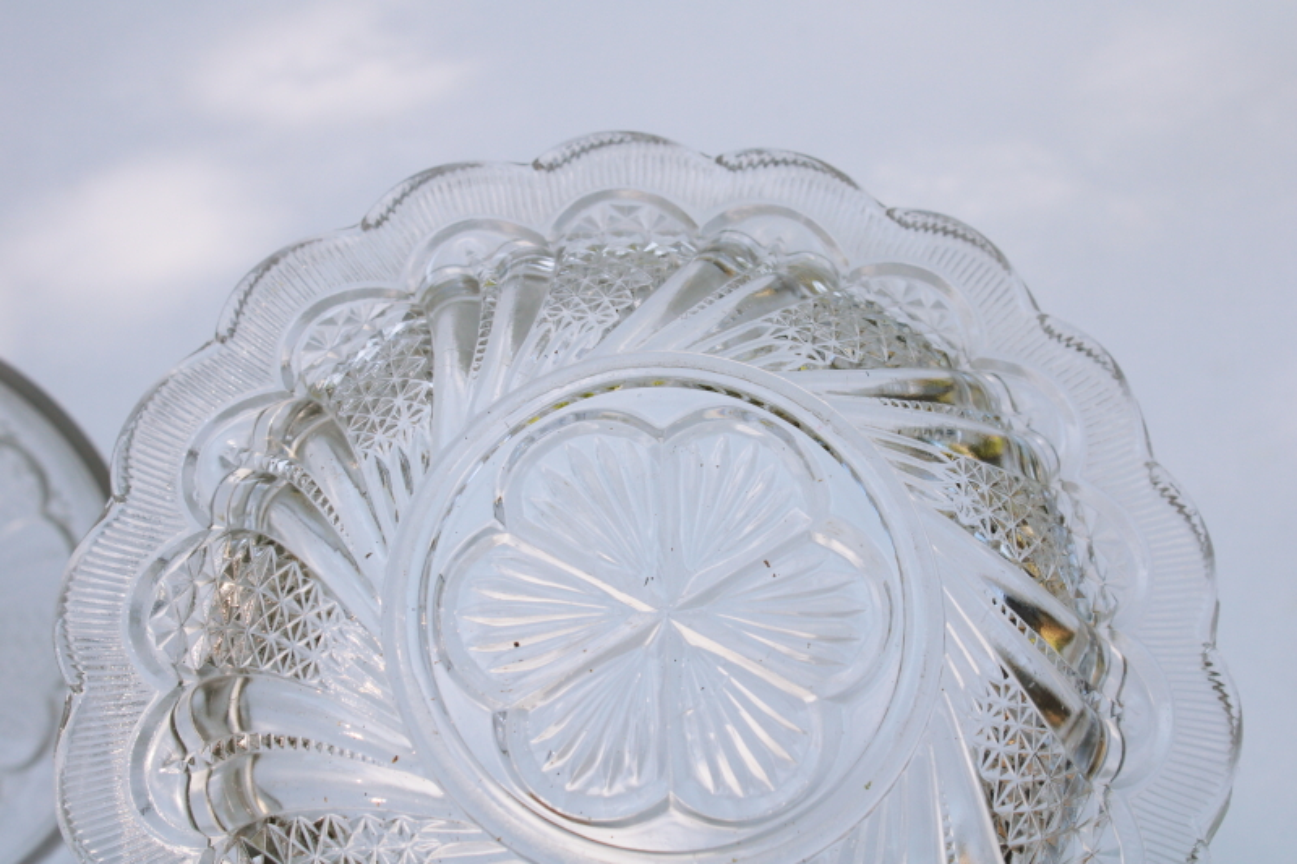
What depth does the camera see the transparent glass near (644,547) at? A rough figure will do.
about 277 mm
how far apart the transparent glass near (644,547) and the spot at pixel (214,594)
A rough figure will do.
about 73 mm
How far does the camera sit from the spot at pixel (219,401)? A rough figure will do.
about 276 mm
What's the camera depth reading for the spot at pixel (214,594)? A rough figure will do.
about 270 mm
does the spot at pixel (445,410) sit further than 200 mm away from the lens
yes
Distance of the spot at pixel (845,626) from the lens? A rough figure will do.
about 269 mm
